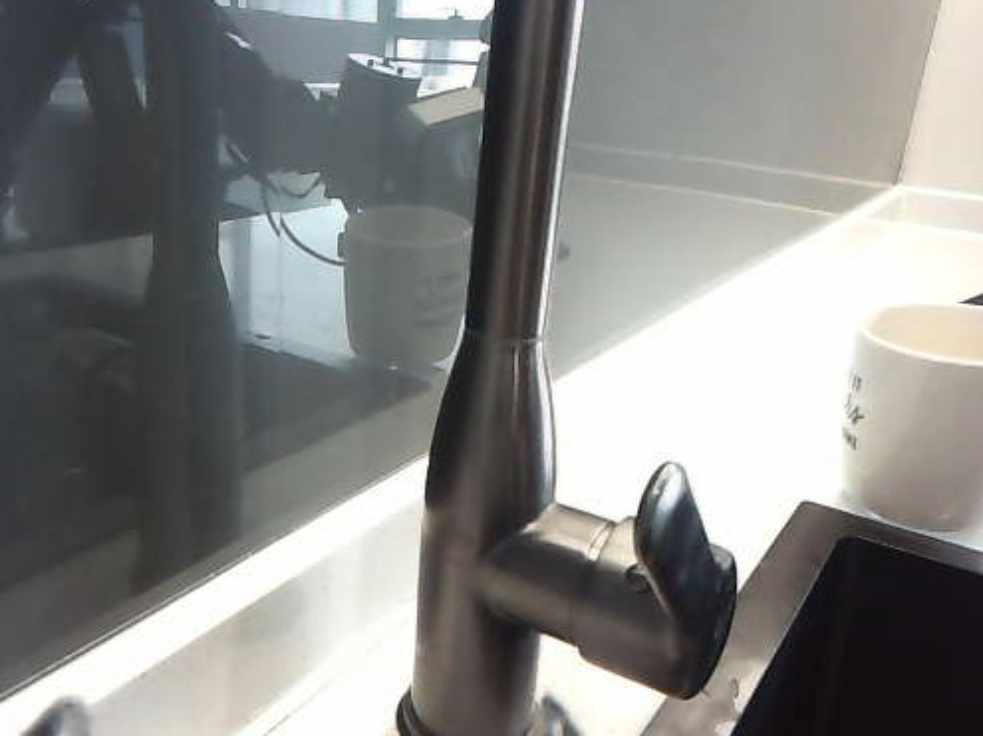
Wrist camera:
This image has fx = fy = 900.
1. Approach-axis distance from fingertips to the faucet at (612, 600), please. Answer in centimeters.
12.0cm
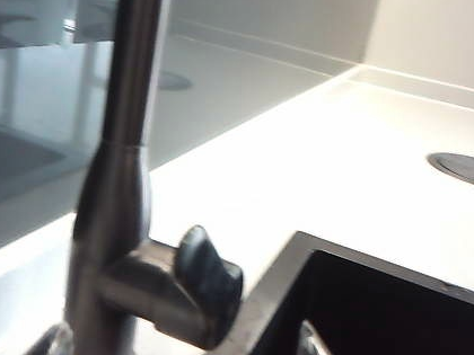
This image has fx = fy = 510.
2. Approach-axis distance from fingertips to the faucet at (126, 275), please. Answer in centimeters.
12.6cm
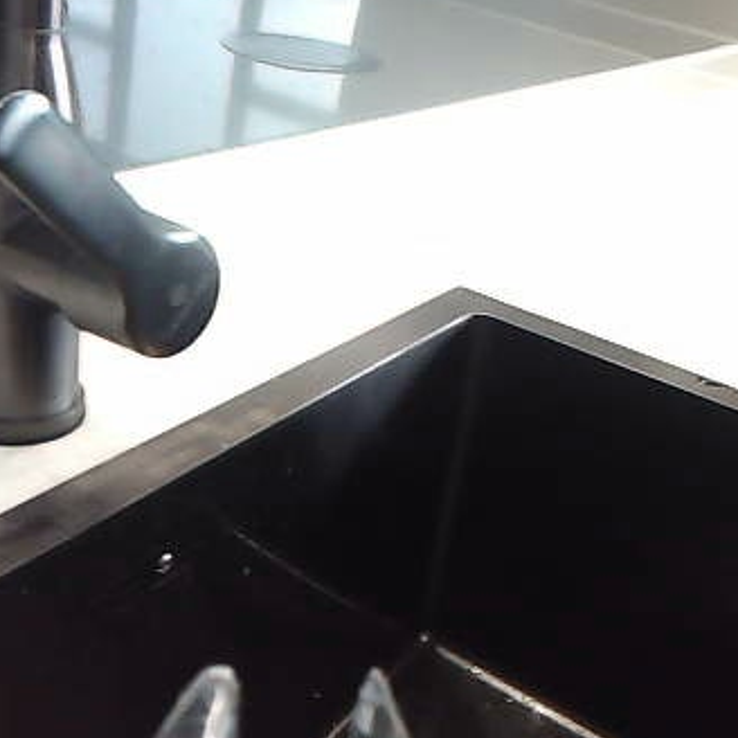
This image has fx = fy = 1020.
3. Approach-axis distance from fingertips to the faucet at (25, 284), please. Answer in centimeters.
23.3cm
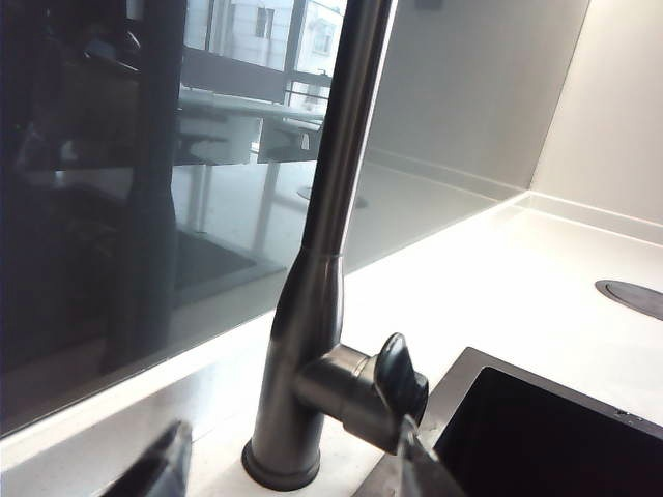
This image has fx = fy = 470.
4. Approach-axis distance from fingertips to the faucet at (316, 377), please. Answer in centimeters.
12.4cm
